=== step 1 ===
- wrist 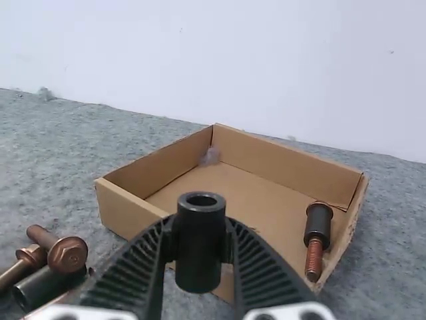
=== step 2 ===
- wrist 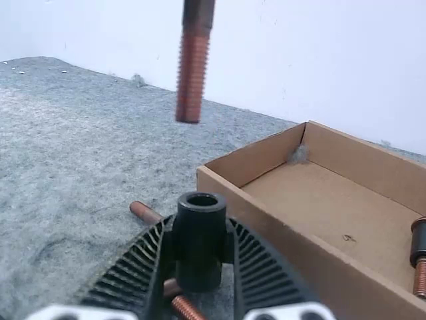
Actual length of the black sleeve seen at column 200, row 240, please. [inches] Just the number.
1.6
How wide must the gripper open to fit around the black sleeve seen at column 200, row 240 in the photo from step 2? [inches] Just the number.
0.9
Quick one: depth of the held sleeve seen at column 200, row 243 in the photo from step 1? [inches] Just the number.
4.4
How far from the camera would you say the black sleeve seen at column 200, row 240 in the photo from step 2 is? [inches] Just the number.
4.6
